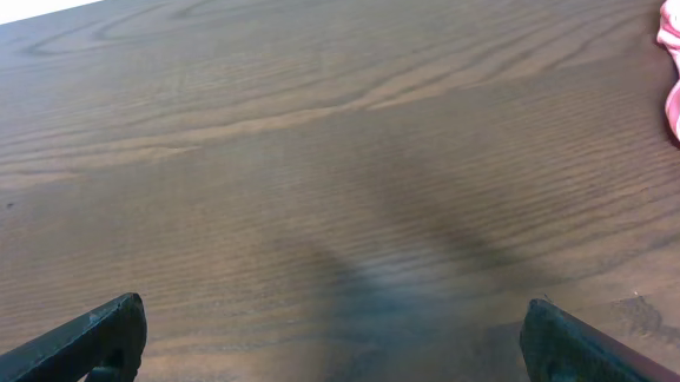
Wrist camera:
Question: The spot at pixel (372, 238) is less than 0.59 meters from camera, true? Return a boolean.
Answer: true

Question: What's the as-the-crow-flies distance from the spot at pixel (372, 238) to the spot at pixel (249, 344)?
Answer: 0.094 meters

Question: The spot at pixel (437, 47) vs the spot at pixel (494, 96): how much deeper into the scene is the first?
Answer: 0.047 meters

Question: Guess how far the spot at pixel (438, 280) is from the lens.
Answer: 0.216 meters

